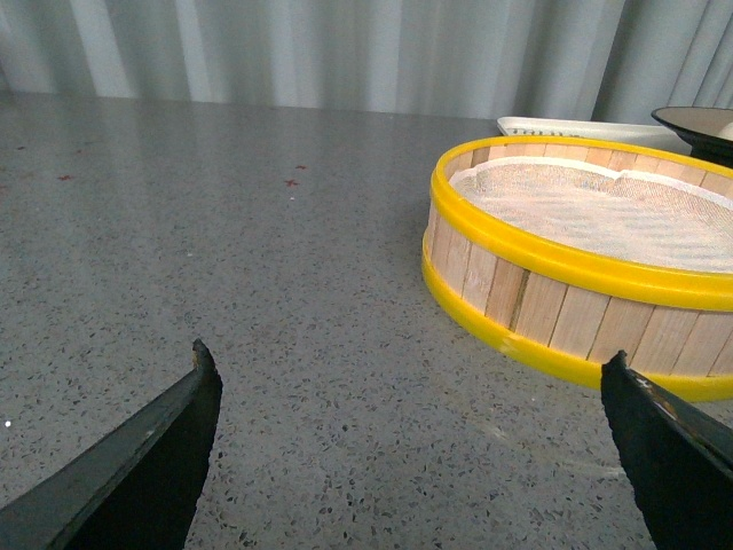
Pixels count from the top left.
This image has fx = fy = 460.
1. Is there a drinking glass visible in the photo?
No, there is not.
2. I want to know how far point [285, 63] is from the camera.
690 mm.
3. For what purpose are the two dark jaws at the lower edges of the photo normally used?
Gripping and holding objects.
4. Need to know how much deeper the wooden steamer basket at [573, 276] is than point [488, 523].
38 mm.
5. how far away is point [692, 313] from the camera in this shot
189 mm.
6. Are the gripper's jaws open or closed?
The gripper's jaws are open.
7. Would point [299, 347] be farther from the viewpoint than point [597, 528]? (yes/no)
Yes.
